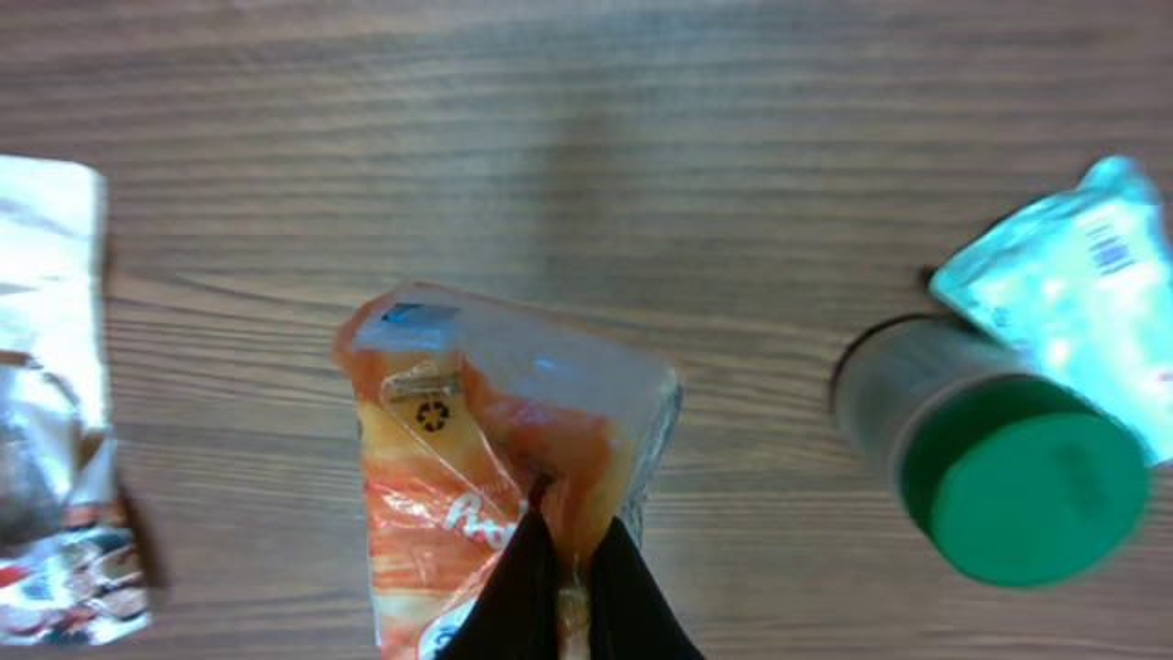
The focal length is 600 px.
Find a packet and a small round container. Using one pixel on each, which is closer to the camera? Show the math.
Packet: pixel (1056, 283), depth ~ 22.2 cm
Small round container: pixel (1016, 470), depth ~ 17.6 cm
Compare the depths: 17.6 < 22.2
Closer to the camera: small round container
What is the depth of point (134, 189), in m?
0.229
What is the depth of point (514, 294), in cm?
24.3
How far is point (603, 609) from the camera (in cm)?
6.6
